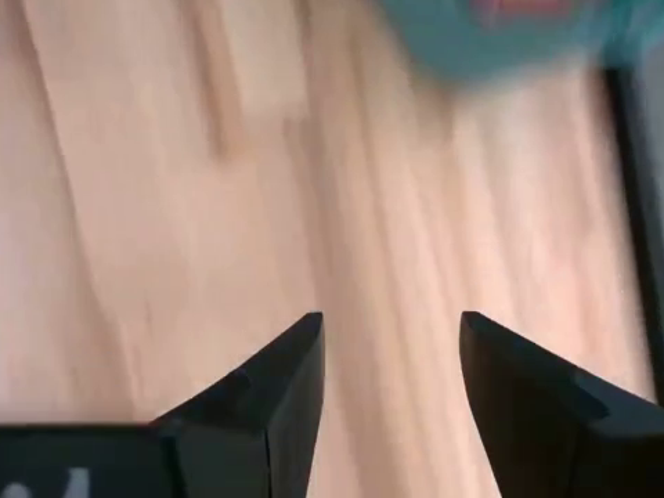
### Give me the range from the camera to the spot at pixel (139, 406).
239 mm

### Give me the direct distance from the spot at pixel (139, 406) to the spot at pixel (570, 383).
228 mm

### Is the spot at pixel (601, 273) more remote from the camera than the spot at pixel (199, 121)? Answer yes or no.
yes

